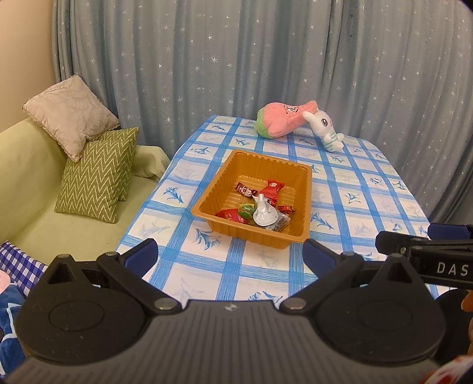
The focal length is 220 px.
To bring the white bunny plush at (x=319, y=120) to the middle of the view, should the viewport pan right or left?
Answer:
Right
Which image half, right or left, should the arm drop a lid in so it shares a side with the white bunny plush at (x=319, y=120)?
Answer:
Right
